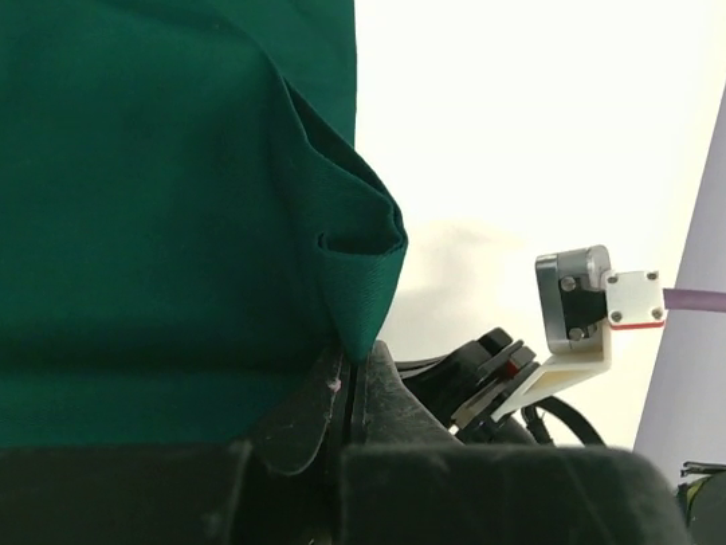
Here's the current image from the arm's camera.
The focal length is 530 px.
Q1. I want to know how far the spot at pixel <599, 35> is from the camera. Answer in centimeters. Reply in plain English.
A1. From the lens, the spot at pixel <599, 35> is about 38.6 centimeters away.

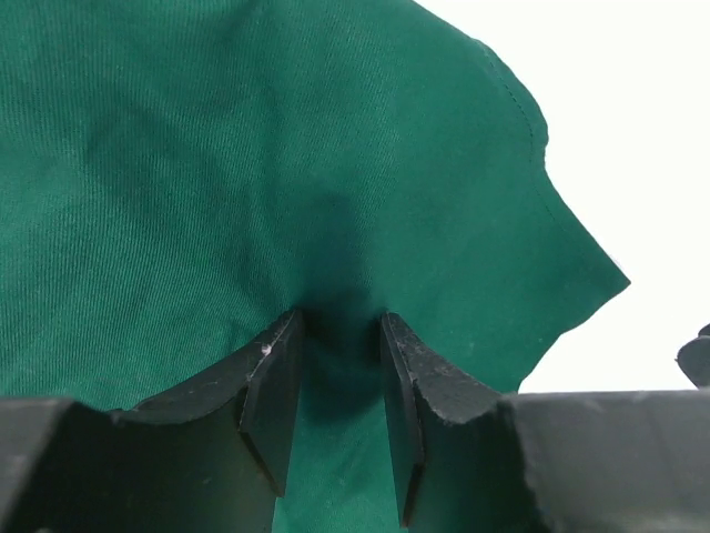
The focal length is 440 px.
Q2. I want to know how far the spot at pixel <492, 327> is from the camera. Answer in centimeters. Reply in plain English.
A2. From the lens, the spot at pixel <492, 327> is about 18.5 centimeters away.

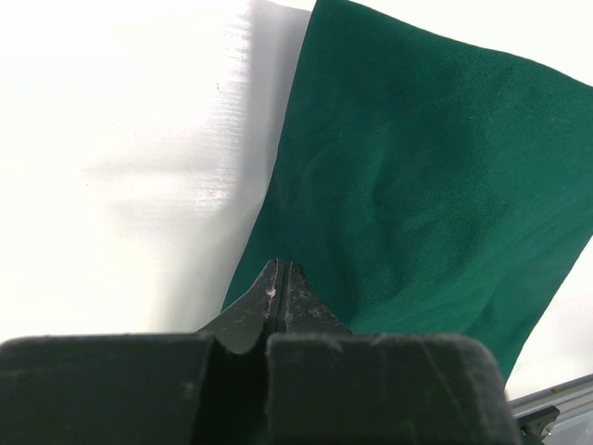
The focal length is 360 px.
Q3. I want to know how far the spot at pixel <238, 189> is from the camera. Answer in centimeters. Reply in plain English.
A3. From the lens, the spot at pixel <238, 189> is about 20.0 centimeters away.

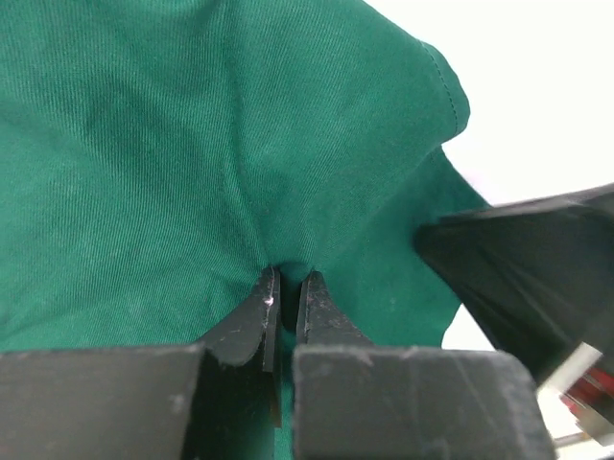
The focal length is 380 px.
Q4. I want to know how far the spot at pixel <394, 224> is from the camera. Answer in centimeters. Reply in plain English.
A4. From the lens, the spot at pixel <394, 224> is about 16.3 centimeters away.

